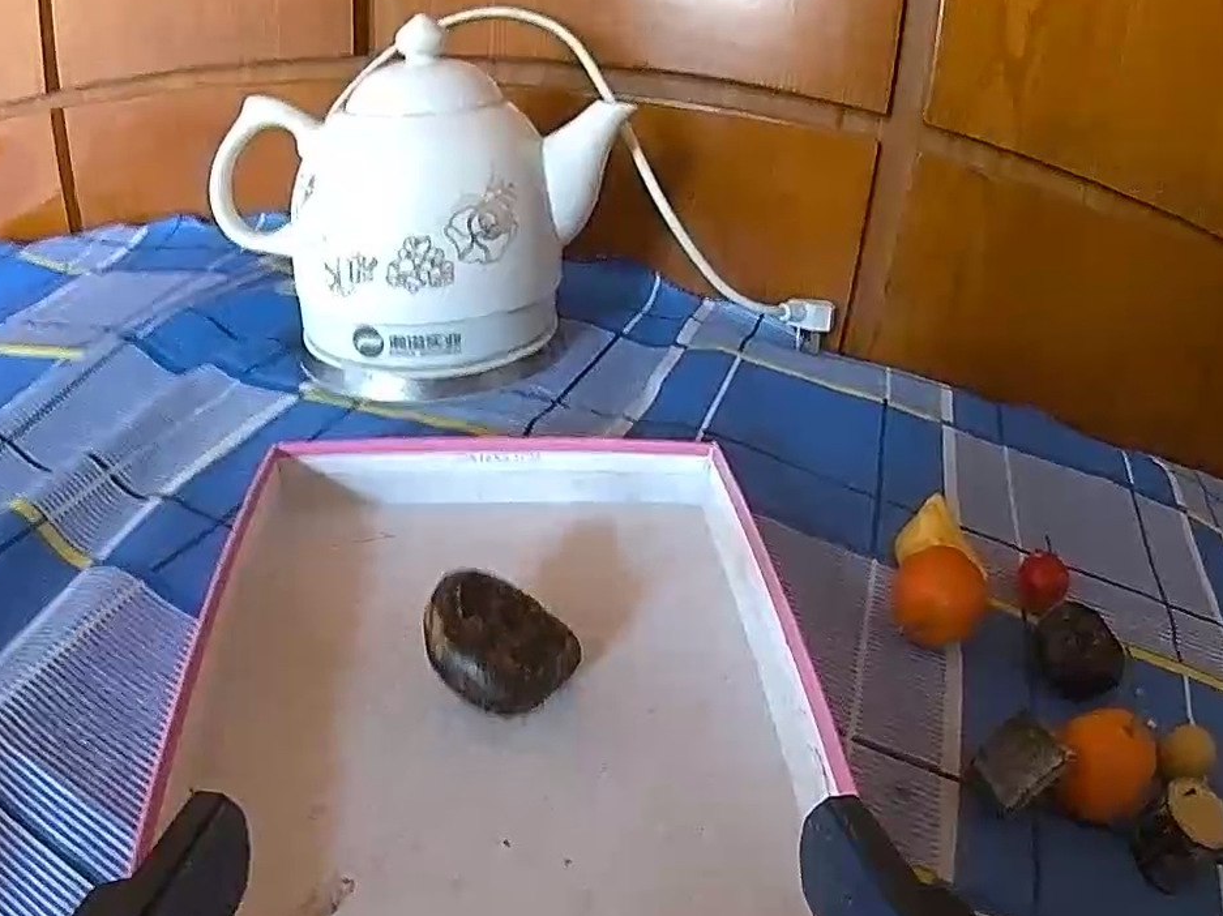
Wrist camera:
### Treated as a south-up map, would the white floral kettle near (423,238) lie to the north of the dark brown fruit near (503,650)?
No

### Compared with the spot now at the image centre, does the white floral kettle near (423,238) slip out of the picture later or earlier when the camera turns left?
Later

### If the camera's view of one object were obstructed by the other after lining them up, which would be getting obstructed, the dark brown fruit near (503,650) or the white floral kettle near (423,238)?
The white floral kettle

